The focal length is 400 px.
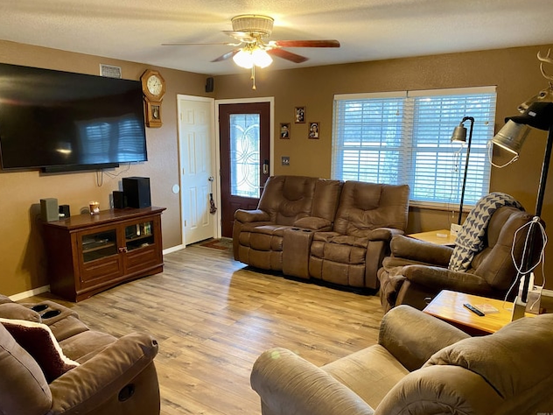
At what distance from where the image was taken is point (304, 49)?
155 inches

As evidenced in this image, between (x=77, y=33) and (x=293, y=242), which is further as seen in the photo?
(x=293, y=242)

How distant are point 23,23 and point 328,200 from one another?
3.33 m

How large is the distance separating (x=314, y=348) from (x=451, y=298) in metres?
1.07

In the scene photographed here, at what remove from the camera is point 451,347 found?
3.85 feet

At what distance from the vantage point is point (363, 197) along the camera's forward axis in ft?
14.9

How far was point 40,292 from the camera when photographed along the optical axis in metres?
4.04

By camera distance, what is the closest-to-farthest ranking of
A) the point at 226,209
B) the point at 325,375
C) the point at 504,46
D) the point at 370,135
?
the point at 325,375 → the point at 504,46 → the point at 370,135 → the point at 226,209

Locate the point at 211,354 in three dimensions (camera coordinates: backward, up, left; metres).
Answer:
(-2.93, -1.07, 0.48)

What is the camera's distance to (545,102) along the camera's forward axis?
2082 mm

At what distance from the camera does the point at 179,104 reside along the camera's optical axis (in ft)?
17.6

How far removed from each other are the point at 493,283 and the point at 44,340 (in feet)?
8.42

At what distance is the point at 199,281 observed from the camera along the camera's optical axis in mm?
4379

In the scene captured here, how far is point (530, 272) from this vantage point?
2.22 metres

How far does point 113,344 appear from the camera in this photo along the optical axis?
5.88 ft

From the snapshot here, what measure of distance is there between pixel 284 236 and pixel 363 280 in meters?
0.98

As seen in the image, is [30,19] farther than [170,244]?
No

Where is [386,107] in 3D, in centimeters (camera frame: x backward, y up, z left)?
(-462, 116, -127)

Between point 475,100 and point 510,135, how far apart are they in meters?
1.70

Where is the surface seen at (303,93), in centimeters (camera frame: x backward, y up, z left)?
(-511, 146, -34)

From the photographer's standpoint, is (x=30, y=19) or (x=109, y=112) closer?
(x=30, y=19)

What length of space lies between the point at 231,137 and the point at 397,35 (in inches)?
118

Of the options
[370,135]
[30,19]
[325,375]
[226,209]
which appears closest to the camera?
[325,375]
